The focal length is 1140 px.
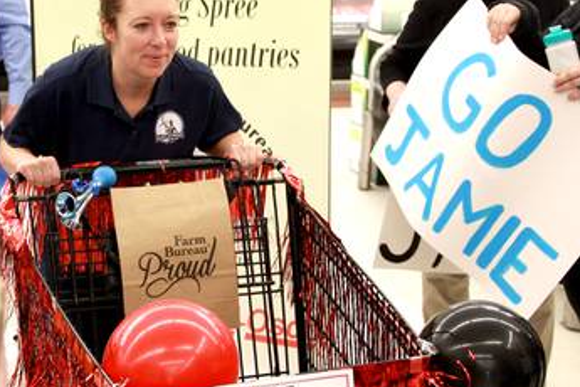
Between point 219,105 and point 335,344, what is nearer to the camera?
point 335,344

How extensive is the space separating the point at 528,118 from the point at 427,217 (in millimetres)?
387

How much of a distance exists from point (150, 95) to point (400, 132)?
834 mm

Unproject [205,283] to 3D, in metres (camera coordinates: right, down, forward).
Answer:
(-0.17, 0.19, 2.36)

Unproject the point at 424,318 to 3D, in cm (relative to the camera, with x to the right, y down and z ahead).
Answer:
(48, 45, 424)

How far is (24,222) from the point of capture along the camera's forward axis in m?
2.36

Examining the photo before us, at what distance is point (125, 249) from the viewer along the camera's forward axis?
7.52 feet

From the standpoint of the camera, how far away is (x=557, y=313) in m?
4.91

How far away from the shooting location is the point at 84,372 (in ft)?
6.11

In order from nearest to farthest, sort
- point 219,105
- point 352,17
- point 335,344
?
1. point 335,344
2. point 219,105
3. point 352,17

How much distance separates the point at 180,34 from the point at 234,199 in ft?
4.32

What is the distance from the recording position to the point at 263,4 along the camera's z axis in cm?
365

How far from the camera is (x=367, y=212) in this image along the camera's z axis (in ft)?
21.0

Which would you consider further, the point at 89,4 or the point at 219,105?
the point at 89,4

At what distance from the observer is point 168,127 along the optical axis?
9.00ft

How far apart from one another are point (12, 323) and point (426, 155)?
182 centimetres

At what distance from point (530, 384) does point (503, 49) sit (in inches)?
42.3

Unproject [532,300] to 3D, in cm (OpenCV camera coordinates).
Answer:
(59, 26, 289)

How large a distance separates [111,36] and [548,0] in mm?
1450

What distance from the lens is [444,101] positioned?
123 inches

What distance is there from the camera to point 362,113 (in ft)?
23.4

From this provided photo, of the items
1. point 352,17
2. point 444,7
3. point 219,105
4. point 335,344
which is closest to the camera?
point 335,344

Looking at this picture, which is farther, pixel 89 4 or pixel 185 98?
pixel 89 4
